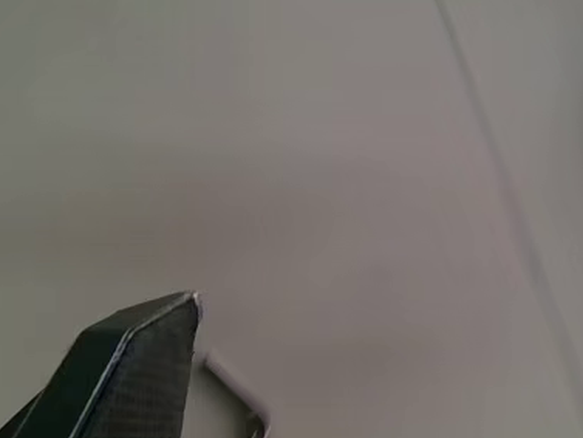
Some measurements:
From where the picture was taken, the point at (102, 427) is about 6 cm away.
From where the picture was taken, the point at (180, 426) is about 9 cm away.
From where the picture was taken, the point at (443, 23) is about 30 cm away.
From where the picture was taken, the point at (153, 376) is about 8 cm away.
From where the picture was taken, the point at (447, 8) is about 31 cm away.
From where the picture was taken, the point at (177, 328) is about 9 cm away.
